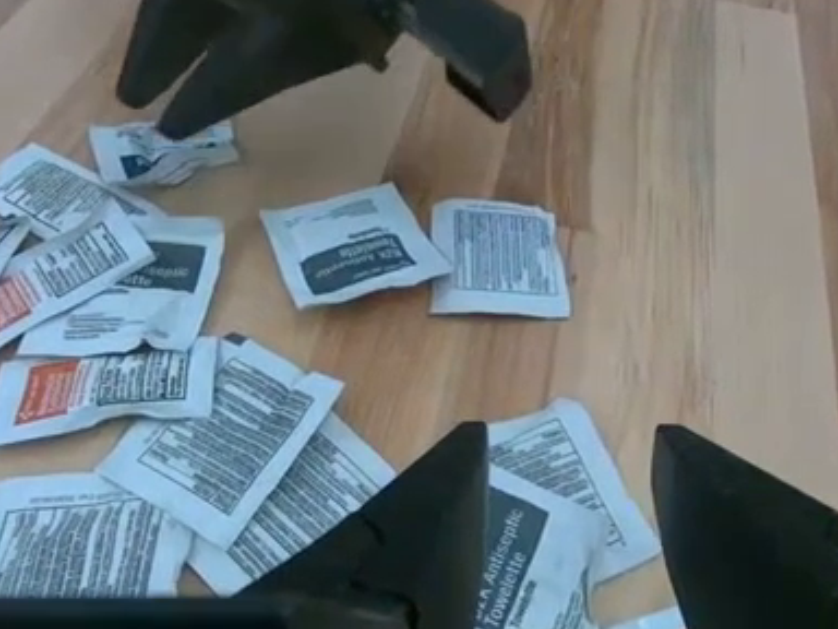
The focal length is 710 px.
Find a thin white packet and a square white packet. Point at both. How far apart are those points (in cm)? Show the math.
Thin white packet: at (55, 396), depth: about 20.2 cm
Square white packet: at (492, 236), depth: about 26.1 cm
Gap in the image plane: about 13.6 cm
Depth gap = 26.1 - 20.2 = 5.9 cm
Straight-line distance = sqrt(gap in the image plane^2 + depth gap^2) = sqrt(13.6^2 + 5.9^2) = 14.8 cm
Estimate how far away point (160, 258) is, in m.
0.23
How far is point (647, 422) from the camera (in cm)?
22.6
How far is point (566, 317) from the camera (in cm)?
24.6
